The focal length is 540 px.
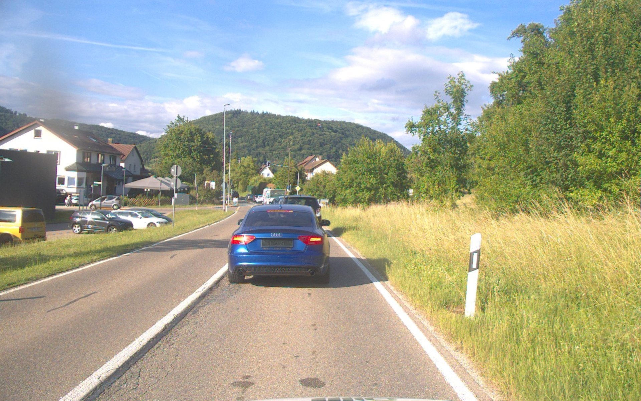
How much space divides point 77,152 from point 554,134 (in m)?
69.8

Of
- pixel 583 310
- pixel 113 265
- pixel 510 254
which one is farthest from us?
pixel 113 265

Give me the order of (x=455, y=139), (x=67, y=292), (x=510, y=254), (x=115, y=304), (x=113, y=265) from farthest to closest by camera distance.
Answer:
(x=455, y=139) → (x=113, y=265) → (x=510, y=254) → (x=67, y=292) → (x=115, y=304)

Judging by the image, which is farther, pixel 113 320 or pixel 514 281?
pixel 514 281

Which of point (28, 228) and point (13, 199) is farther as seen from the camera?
point (13, 199)

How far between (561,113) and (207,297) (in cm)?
1047

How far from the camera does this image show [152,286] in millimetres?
9265

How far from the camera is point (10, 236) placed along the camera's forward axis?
1054 inches

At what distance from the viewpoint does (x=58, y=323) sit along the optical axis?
21.1ft

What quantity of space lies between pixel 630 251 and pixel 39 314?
7.61 meters

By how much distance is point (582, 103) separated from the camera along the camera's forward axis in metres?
12.6

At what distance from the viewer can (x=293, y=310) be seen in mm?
7168

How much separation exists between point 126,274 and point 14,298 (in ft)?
8.50

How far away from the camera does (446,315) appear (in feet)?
22.0

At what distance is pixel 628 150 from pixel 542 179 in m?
5.45

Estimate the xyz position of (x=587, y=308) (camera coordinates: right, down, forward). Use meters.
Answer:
(3.29, 1.34, 6.78)

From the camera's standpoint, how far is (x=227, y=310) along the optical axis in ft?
24.0

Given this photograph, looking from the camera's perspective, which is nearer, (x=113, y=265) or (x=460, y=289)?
(x=460, y=289)

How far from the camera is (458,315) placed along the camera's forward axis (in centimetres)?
633

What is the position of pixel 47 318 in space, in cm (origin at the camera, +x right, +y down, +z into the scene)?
(-346, 143, 671)

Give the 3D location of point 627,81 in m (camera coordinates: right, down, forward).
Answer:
(7.46, -2.72, 13.33)

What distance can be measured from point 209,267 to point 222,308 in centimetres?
459

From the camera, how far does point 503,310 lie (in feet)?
21.5
